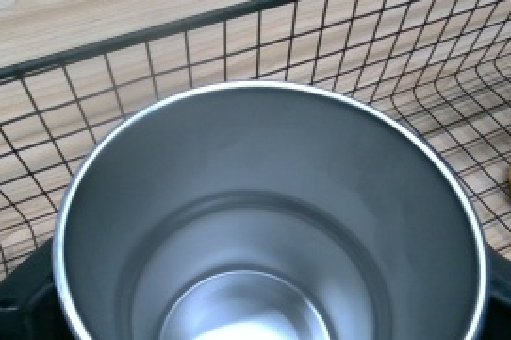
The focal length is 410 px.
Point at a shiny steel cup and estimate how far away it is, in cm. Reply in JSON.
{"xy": [272, 261], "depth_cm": 12.7}
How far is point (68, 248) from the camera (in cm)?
6.7
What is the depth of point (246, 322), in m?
0.131
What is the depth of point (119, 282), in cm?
9.2
